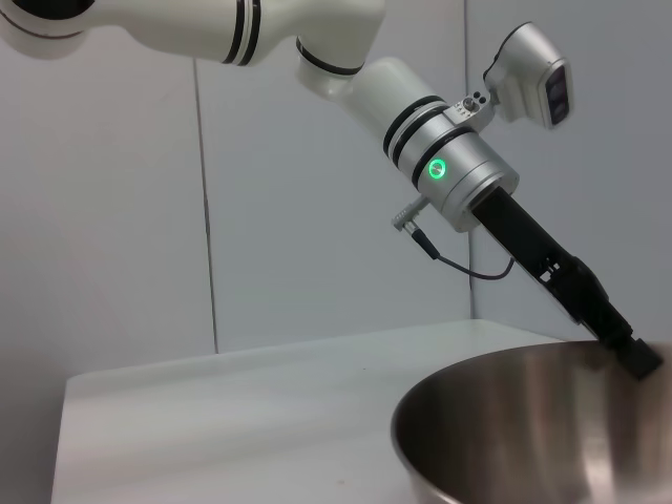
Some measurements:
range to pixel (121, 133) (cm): 80.4
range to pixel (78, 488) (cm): 48.7
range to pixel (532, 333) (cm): 89.6
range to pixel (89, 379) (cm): 79.1
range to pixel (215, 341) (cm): 87.5
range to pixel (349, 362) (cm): 80.0
